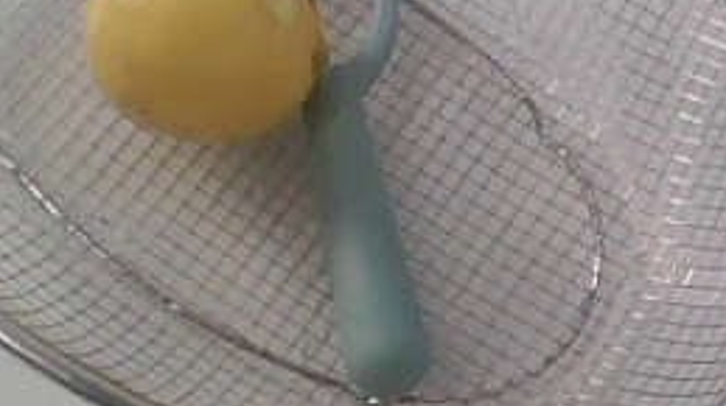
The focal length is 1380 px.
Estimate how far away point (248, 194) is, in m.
0.414
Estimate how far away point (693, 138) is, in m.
0.417
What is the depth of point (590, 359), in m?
0.406
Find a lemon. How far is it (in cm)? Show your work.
Pixel: (200, 26)
Edges: (88, 39), (320, 39)
Size in pixels = 320 - 88 = 232 px
True size ~ 6.3 cm
Depth = focal length * true size / size in pixels = 1380 * 6.3 / 232 = 37.5 cm
